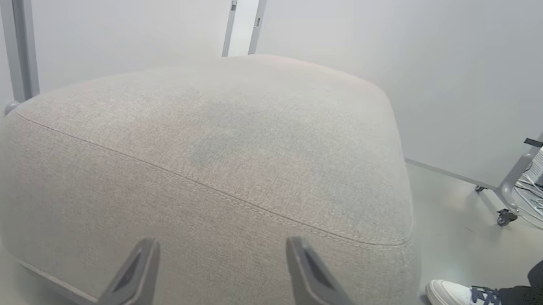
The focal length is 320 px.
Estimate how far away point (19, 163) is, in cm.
38.6
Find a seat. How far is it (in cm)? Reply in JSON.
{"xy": [215, 139], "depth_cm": 35.8}
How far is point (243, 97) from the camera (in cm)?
48.9
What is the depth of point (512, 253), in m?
1.016
